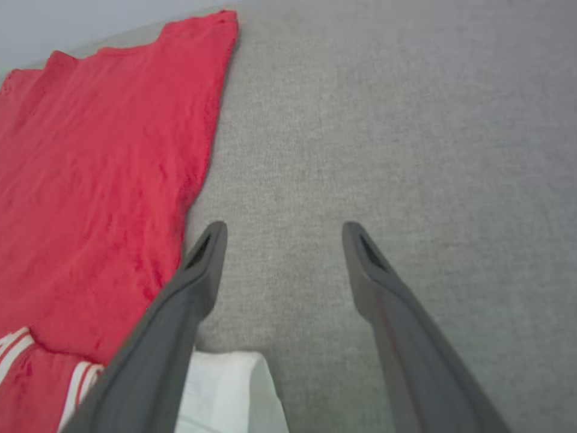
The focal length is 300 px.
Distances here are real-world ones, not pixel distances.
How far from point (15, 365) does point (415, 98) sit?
302mm

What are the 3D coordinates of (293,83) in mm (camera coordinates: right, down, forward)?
(4, -102, 224)

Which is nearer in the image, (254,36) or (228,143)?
(228,143)

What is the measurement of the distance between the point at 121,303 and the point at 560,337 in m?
0.222

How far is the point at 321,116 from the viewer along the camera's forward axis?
7.95 inches

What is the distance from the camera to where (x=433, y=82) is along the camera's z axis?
0.652 ft

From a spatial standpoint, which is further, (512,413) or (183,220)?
(183,220)

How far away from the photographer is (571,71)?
18.4 cm

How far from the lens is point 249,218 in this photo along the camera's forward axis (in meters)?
0.178

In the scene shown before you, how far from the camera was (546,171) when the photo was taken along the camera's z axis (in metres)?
0.158

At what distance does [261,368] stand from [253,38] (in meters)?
0.272

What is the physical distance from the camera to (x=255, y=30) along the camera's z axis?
27.5cm

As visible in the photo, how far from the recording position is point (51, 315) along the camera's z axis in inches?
7.08

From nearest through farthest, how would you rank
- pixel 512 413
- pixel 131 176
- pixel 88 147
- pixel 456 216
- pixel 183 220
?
1. pixel 512 413
2. pixel 456 216
3. pixel 183 220
4. pixel 131 176
5. pixel 88 147

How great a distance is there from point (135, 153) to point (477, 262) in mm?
234

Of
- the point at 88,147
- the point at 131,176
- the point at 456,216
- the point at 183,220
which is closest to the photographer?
the point at 456,216

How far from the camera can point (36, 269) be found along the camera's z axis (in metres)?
0.196

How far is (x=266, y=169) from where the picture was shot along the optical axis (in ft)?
0.625

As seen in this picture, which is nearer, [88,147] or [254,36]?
[88,147]

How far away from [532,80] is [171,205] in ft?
0.807

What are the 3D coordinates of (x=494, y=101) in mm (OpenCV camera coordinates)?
(129, -72, 183)

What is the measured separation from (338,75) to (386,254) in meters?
0.141

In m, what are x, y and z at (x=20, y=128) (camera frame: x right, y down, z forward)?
(-0.276, -0.091, 0.283)
